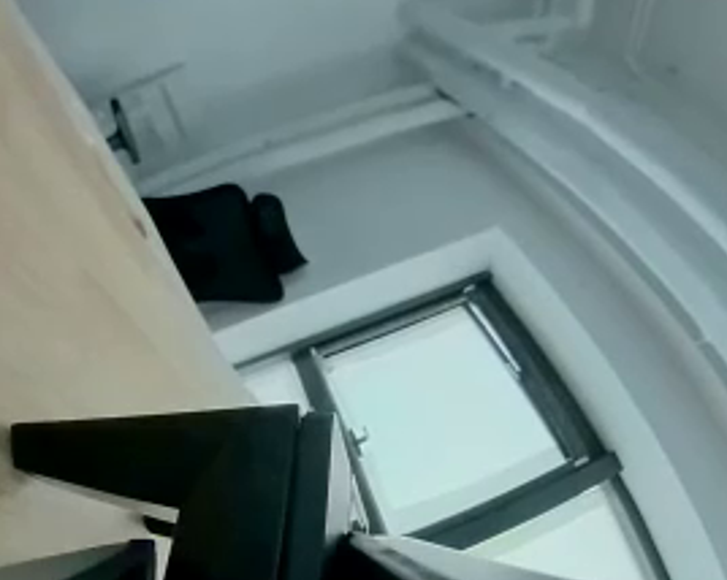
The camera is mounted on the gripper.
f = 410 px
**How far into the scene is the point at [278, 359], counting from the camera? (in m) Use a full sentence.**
Looking through the camera, the point at [278, 359] is about 1.70 metres away.

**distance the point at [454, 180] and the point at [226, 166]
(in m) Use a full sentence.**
Going straight from the point at [454, 180] to the point at [226, 166] covers 1.02 metres.

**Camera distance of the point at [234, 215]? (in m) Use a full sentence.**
Judging by eye, the point at [234, 215] is 1.48 metres from the camera.

